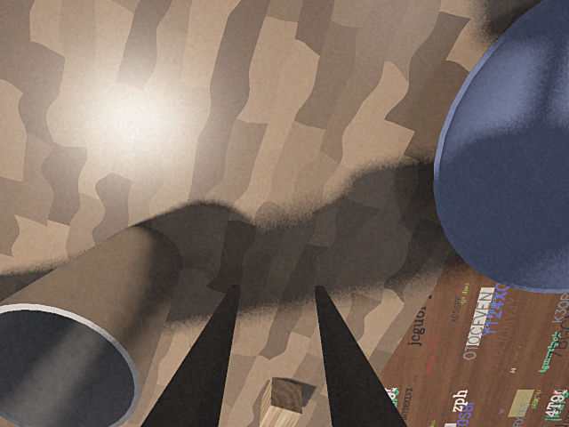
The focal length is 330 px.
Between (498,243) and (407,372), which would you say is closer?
(498,243)

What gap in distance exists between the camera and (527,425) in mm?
315

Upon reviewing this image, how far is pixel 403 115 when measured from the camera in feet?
0.69

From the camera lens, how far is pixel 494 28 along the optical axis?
0.19 m

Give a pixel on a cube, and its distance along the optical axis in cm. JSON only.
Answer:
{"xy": [281, 404], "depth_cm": 27.4}

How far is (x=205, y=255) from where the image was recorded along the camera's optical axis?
0.823 feet

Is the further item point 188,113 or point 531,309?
point 531,309

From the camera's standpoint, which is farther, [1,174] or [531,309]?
[531,309]

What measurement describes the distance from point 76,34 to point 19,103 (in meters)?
0.06

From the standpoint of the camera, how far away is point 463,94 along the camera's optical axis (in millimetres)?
172

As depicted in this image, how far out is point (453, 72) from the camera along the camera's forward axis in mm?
201

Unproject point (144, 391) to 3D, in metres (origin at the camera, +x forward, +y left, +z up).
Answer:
(0.304, 0.128, -0.164)

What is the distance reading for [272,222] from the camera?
0.787 ft

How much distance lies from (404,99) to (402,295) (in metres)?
0.15

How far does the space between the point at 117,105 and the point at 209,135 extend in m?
0.06

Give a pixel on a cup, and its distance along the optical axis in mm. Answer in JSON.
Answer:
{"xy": [72, 355], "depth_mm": 201}

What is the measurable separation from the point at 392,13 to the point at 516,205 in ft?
0.50

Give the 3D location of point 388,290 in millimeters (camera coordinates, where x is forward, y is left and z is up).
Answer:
(260, -81, -60)

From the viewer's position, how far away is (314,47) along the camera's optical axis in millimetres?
197
